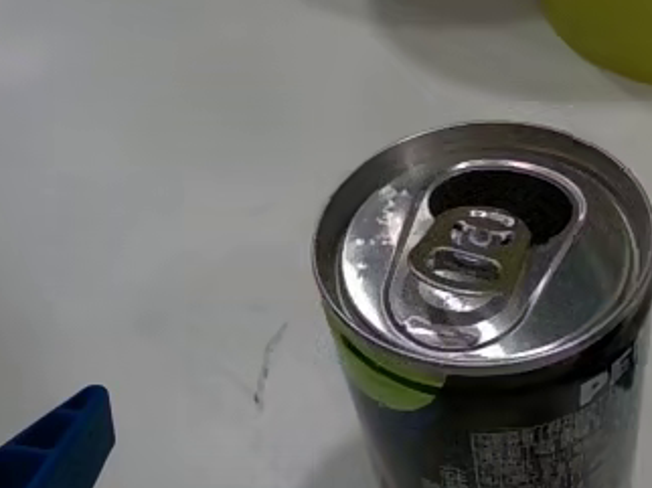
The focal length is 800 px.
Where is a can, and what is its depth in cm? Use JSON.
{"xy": [489, 391], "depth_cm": 10.7}
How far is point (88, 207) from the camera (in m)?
0.299
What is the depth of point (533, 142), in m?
0.137
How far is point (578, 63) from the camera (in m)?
0.332
